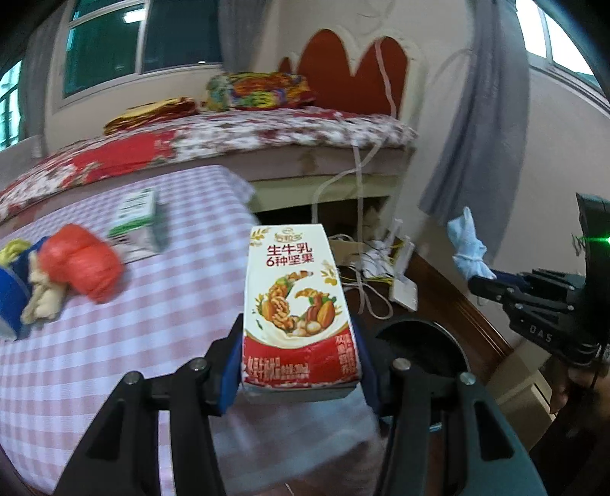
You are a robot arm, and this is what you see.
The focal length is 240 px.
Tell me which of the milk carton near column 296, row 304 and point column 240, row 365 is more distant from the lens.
milk carton near column 296, row 304
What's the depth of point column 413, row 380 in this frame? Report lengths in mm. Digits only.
65
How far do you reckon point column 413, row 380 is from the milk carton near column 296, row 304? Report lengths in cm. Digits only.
6.5
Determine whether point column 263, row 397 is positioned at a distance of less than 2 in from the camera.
no
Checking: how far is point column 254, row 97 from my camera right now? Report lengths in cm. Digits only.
105.6
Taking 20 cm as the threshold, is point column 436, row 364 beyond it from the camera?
yes
